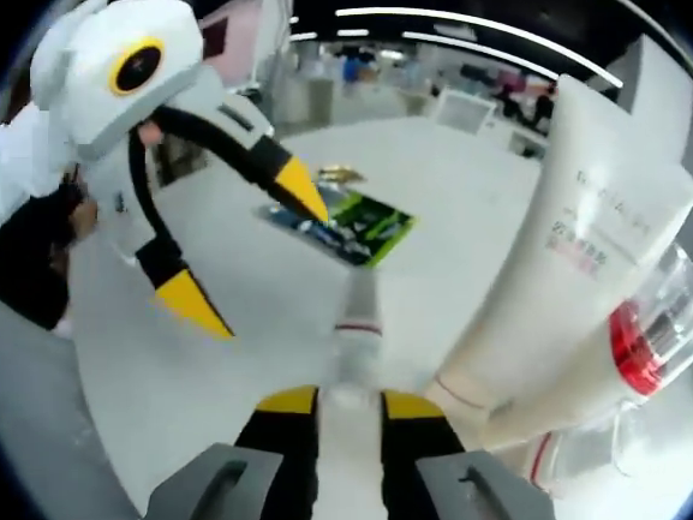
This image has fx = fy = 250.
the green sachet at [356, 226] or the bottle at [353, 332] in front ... bottle
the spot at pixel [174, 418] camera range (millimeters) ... 122
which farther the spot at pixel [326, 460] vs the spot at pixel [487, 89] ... spot at pixel [487, 89]
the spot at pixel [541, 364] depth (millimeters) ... 77
